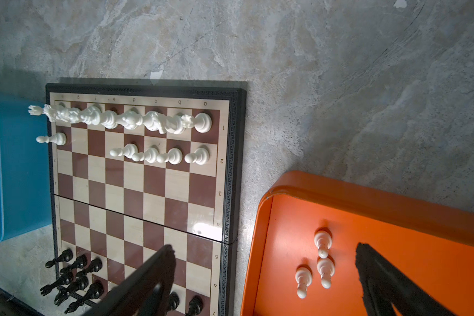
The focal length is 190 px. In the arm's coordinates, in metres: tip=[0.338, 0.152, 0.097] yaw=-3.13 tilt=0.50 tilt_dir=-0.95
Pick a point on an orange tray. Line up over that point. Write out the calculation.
Orange tray: at (451, 248)
Spot straight below the gripper: (289, 199)
Offset right in the picture ≈ 0.127 m
Offset up in the picture ≈ -0.025 m
Picture right, in the arm's axes = (cos(yaw), sin(yaw)) = (cos(-3.13), sin(-3.13)) = (-1.000, -0.012)
Picture up, in the arm's axes = (-sin(yaw), cos(yaw)) = (0.012, -1.000)
Move = offset right × picture right + offset up × picture up = 0.127 × (-1.000, -0.012) + (-0.025) × (0.012, -1.000) = (-0.127, 0.023) m
New position = tip + move = (0.338, 0.152) + (-0.127, 0.023) = (0.211, 0.175) m
Distance to move = √((-0.127)² + 0.023²) = 0.129 m
Lined up before the move (within 0.02 m)? 0.129 ≥ 0.02, so no
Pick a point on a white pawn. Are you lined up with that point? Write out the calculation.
White pawn: at (303, 274)
Spot straight below the gripper: (289, 199)
Offset right in the picture ≈ 0.014 m
Offset up in the picture ≈ -0.063 m
Picture right, in the arm's axes = (cos(yaw), sin(yaw)) = (cos(-3.13), sin(-3.13)) = (-1.000, -0.012)
Picture up, in the arm's axes = (-sin(yaw), cos(yaw)) = (0.012, -1.000)
Move = offset right × picture right + offset up × picture up = 0.014 × (-1.000, -0.012) + (-0.063) × (0.012, -1.000) = (-0.015, 0.063) m
New position = tip + move = (0.338, 0.152) + (-0.015, 0.063) = (0.323, 0.215) m
Distance to move = √((-0.015)² + 0.063²) = 0.065 m
Lined up (within 0.02 m)? 0.065 ≥ 0.02, so no
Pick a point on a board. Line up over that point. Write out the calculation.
Board: at (175, 203)
Spot straight below the gripper: (289, 199)
Offset right in the picture ≈ -0.123 m
Offset up in the picture ≈ -0.013 m
Picture right, in the arm's axes = (cos(yaw), sin(yaw)) = (cos(-3.13), sin(-3.13)) = (-1.000, -0.012)
Picture up, in the arm's axes = (-sin(yaw), cos(yaw)) = (0.012, -1.000)
Move = offset right × picture right + offset up × picture up = -0.123 × (-1.000, -0.012) + (-0.013) × (0.012, -1.000) = (0.123, 0.014) m
New position = tip + move = (0.338, 0.152) + (0.123, 0.014) = (0.461, 0.166) m
Distance to move = √(0.123² + 0.014²) = 0.124 m
Lined up before the move (within 0.02 m)? 0.124 ≥ 0.02, so no
